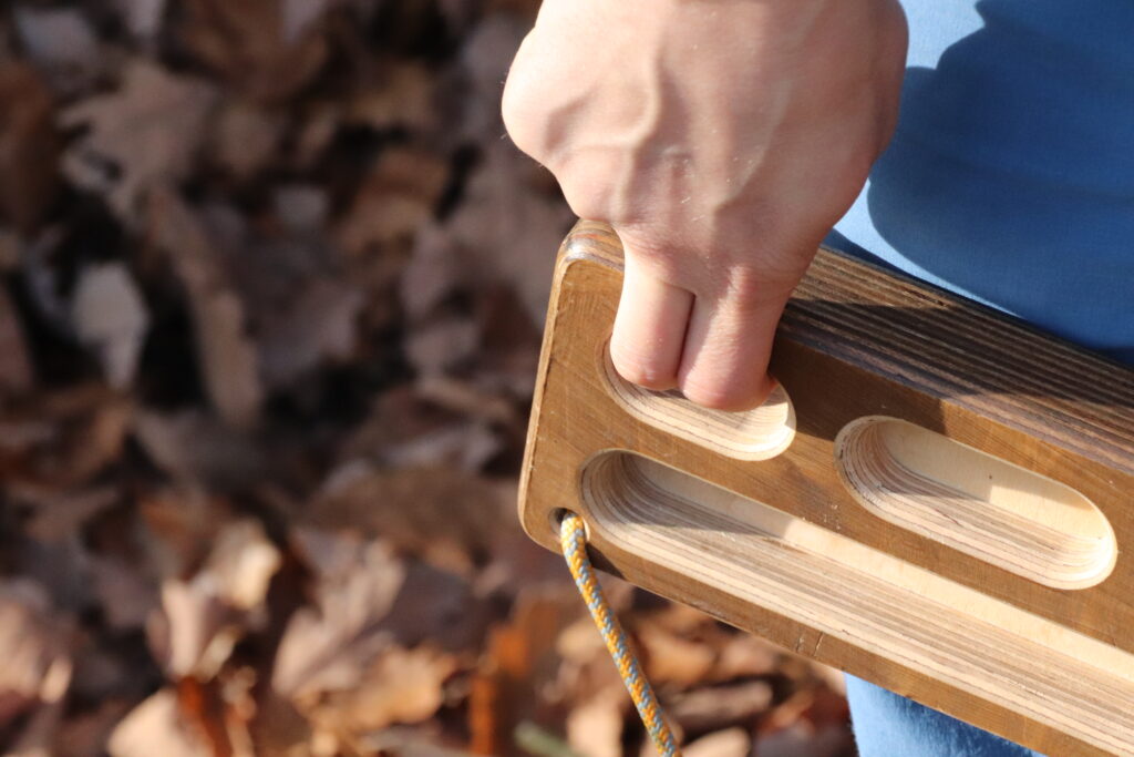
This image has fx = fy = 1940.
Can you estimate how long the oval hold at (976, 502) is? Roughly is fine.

6 cm

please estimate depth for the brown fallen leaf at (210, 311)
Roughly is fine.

85 cm

